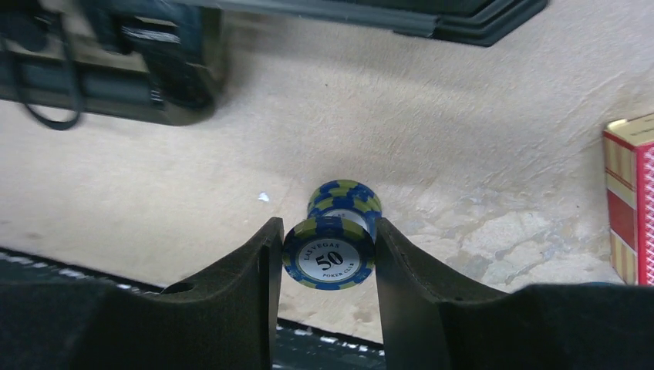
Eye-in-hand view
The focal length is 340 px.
- Given pixel <33, 21> and the red deck at <632, 196>, return the one farther from the camera.
- The red deck at <632, 196>.
- Does the camera see pixel <271, 206> at a greater distance than pixel <382, 143>? Reply YES or NO.
- YES.
- camera distance: pixel <446, 220> less than pixel <38, 240>? Reply YES or NO.
- YES.
- distance from the red deck at <632, 196> to pixel <38, 240>?
- About 332 millimetres.
- Can you tell if pixel <253, 137> is closer to the camera than pixel <309, 46>? Reply YES or NO.
- NO.
